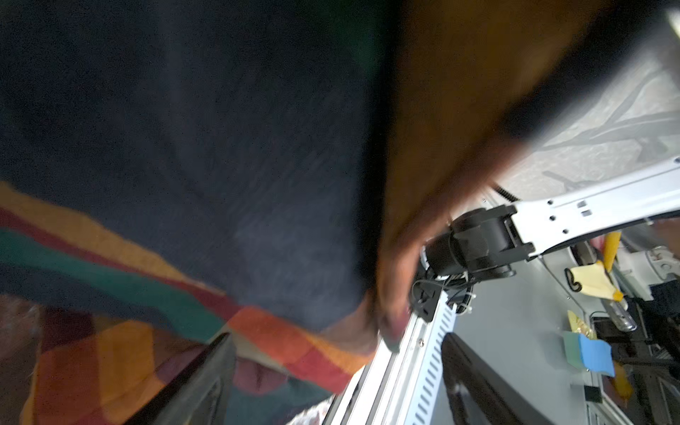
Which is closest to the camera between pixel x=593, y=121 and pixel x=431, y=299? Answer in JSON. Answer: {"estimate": "pixel x=431, y=299"}
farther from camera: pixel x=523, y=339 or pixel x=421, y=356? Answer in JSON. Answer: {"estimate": "pixel x=523, y=339"}
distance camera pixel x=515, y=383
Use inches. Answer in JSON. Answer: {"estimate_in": 16.6}
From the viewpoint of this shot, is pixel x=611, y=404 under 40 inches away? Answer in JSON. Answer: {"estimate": true}
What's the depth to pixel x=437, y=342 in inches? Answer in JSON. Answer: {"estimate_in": 14.4}
